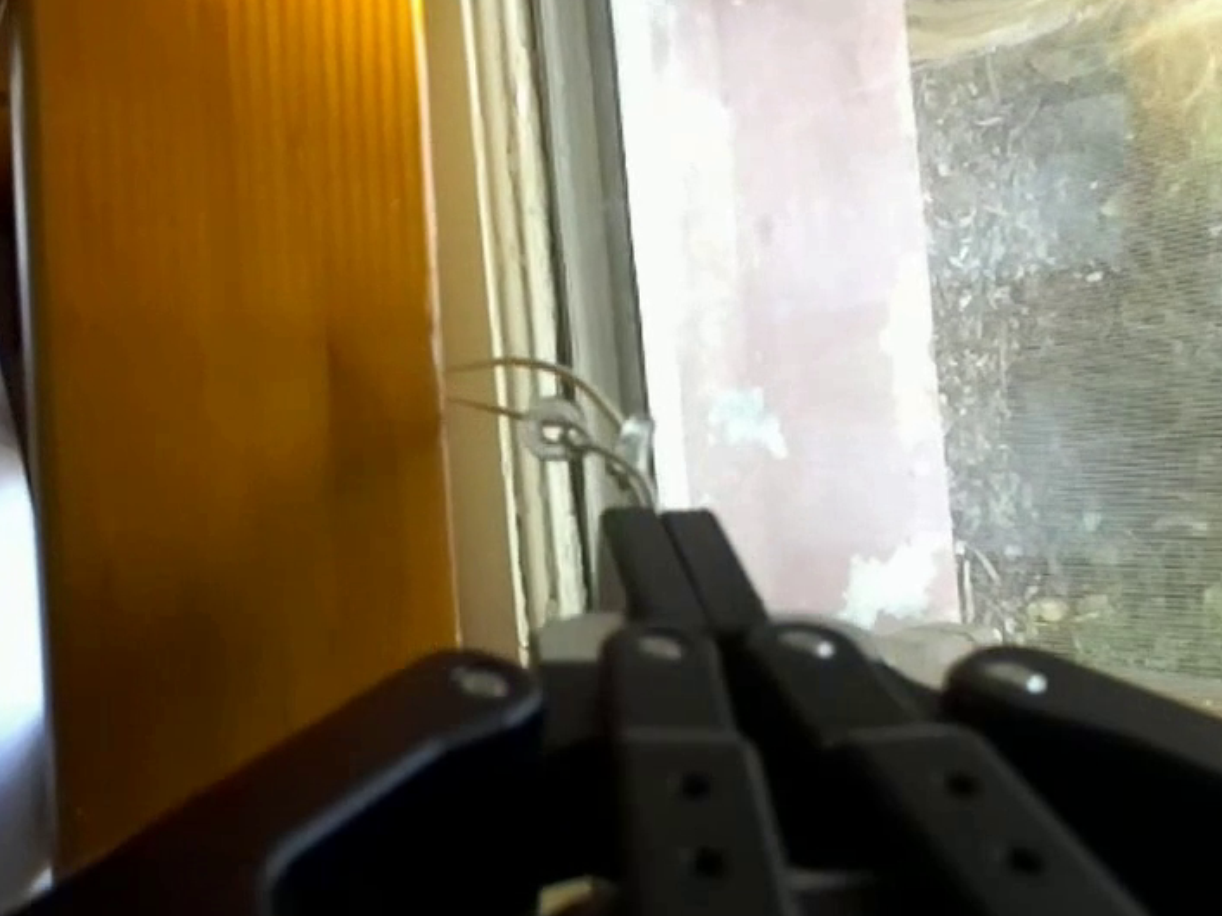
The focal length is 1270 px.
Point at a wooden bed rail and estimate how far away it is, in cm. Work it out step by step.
Location: (242, 330)
Endpoints: (31, 339), (430, 317)
Size in pixels = √((430 - 31)² + (339 - 317)²) = 400 px
Physical size ≈ 6.1 cm
Distance = focal length · physical size / size in pixels = 1270 · 6.1 / 400 = 19.4 cm
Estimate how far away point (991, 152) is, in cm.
45.2
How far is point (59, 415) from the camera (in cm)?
17.8
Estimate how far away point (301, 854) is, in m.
0.097
